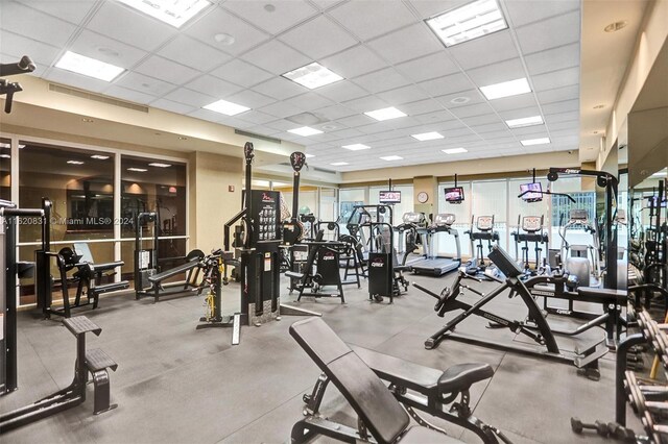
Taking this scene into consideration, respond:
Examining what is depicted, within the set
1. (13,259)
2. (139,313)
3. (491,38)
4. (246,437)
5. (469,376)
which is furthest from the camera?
(139,313)

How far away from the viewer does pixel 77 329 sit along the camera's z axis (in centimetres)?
270

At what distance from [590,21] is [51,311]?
294 inches

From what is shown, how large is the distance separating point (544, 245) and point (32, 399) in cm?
1221

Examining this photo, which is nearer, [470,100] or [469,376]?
[469,376]

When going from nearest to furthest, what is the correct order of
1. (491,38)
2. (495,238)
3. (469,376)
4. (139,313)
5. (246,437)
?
(469,376)
(246,437)
(491,38)
(139,313)
(495,238)

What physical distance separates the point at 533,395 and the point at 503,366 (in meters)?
0.54

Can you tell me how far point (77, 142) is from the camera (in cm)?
607

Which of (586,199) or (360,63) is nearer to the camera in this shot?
(360,63)

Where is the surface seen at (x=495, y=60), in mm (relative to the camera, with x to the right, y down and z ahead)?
(1992, -1992, 4055)

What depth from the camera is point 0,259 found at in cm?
263

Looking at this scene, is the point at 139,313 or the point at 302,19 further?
the point at 139,313

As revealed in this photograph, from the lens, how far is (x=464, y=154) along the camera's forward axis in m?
10.0

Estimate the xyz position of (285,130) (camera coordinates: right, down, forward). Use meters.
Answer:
(-1.06, -2.00, 7.20)

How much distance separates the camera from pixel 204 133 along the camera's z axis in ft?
21.2

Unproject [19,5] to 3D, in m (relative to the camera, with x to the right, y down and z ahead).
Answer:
(-2.84, -1.95, 2.96)

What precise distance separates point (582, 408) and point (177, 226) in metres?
7.70

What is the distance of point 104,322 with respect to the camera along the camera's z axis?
15.4ft

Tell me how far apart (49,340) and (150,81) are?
3.60 m

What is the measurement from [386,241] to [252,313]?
3.17 m

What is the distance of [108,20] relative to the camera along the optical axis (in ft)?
10.5

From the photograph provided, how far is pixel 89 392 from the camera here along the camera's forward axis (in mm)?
2863

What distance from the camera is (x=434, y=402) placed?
209 centimetres
